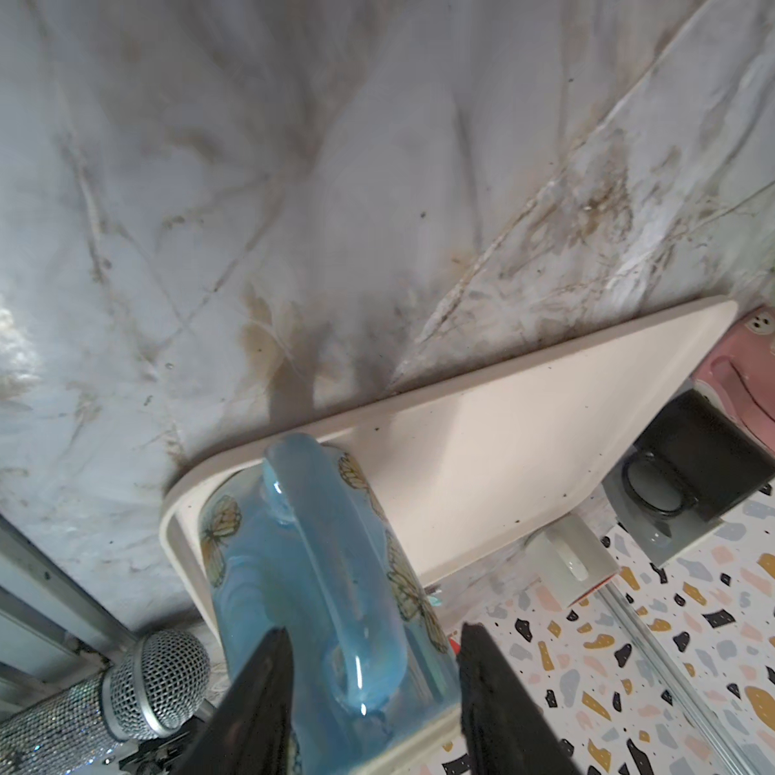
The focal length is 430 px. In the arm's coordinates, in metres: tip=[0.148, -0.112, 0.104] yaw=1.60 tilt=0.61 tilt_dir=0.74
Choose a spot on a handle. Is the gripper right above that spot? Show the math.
Handle: at (338, 557)
Going straight down, the gripper lands at: (253, 339)
Error right in the picture ≈ 0.002 m
Error up in the picture ≈ -0.020 m
Picture right, in the arm's axes = (cos(yaw), sin(yaw)) = (cos(1.60), sin(1.60)) = (-0.029, 1.000)
Picture up, in the arm's axes = (-sin(yaw), cos(yaw)) = (-1.000, -0.029)
Move = error right × picture right + error up × picture up = 0.002 × (-0.029, 1.000) + (-0.020) × (-1.000, -0.029) = (0.020, 0.003) m
Target = tip + move = (0.148, -0.112) + (0.020, 0.003) = (0.168, -0.109) m
Length of the move = √(0.020² + 0.003²) = 0.02022 m
Lined up (within 0.02 m)? 0.02022 ≥ 0.02, so no
